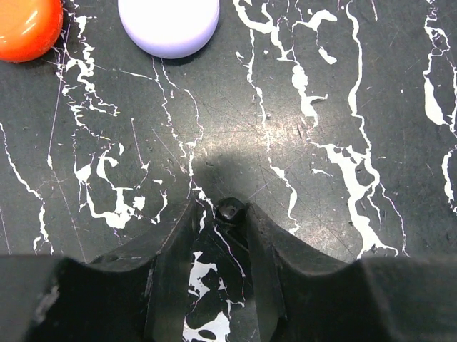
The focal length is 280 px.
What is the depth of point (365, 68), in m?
0.151
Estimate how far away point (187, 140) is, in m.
0.151
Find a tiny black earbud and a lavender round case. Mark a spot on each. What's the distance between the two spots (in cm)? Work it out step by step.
Tiny black earbud: at (229, 209), depth: about 14.8 cm
Lavender round case: at (168, 25), depth: about 13.0 cm
Gap across the image: about 9.3 cm
Depth gap = 14.8 - 13.0 = 1.8 cm
Total distance = sqrt(gap across the image^2 + depth gap^2) = sqrt(9.3^2 + 1.8^2) = 9.5 cm
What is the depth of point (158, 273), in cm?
6.5
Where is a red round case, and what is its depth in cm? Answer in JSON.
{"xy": [25, 25], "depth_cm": 13.1}
